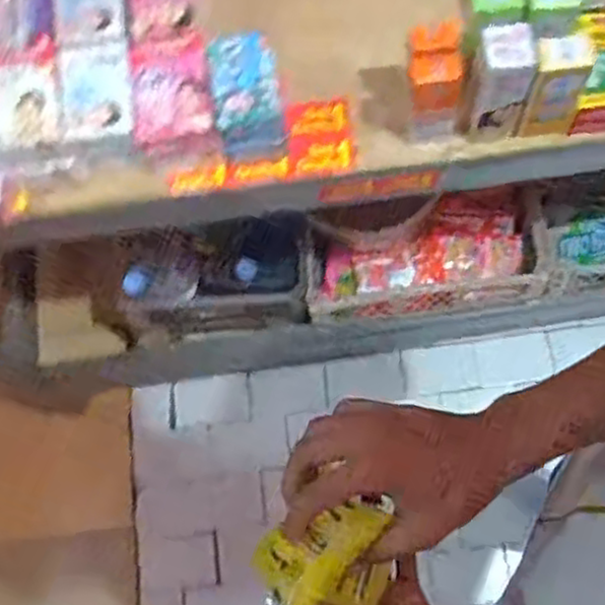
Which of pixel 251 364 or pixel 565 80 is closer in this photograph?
pixel 565 80

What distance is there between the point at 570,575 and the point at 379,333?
0.876 meters

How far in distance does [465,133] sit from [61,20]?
395mm

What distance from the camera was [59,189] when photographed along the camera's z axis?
722mm

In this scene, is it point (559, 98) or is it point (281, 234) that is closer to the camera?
point (559, 98)

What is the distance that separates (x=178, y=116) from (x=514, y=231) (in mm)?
787

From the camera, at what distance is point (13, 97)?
0.709m

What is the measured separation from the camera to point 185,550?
4.454 ft

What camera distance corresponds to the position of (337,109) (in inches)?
28.88

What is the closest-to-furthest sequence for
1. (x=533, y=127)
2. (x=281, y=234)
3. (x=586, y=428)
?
(x=586, y=428)
(x=533, y=127)
(x=281, y=234)

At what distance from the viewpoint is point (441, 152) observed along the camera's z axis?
2.332ft

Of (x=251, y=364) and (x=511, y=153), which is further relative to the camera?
(x=251, y=364)

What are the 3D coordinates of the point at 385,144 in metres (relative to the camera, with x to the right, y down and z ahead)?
(0.080, -0.150, 0.721)

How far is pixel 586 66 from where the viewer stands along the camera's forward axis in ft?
1.992

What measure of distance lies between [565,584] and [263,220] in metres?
0.901

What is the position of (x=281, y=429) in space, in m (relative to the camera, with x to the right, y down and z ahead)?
(-0.037, 0.242, 1.439)

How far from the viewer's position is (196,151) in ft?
2.227

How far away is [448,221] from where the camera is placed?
133.1 centimetres

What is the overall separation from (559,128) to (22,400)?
120.5 cm

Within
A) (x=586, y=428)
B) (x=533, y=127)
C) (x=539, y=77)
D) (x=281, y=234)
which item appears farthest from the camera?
(x=281, y=234)

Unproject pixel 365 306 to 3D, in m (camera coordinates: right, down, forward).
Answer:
(0.110, 0.006, 1.276)

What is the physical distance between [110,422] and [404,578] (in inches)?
45.51

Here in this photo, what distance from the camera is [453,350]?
56.33 inches
